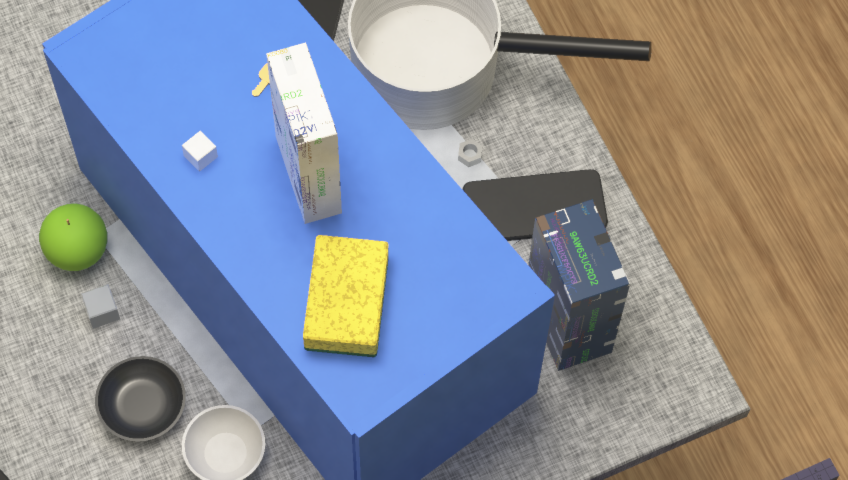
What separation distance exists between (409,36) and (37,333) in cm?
54.5

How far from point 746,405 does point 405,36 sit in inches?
22.80

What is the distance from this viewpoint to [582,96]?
3345mm

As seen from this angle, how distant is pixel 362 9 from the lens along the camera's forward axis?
2.326m

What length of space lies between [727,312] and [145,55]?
1.390m

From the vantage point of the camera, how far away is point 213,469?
7.067 feet

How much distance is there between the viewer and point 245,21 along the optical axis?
6.812 ft

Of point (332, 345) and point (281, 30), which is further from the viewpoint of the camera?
point (281, 30)

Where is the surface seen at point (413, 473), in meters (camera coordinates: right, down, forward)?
(-0.011, 0.241, 2.121)

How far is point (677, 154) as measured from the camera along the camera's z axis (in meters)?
3.303

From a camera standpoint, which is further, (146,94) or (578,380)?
(578,380)

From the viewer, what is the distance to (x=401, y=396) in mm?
1911

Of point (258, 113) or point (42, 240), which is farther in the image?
point (42, 240)

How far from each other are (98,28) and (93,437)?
43.5 cm

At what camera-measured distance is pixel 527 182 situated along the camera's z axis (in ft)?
7.523

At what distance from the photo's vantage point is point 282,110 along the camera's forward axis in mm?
1874

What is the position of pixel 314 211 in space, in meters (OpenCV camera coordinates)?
(-0.105, -0.027, 1.965)

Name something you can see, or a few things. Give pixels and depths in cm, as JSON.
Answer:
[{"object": "sponge", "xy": [346, 296], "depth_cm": 191.6}, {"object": "box", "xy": [305, 132], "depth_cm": 183.6}]
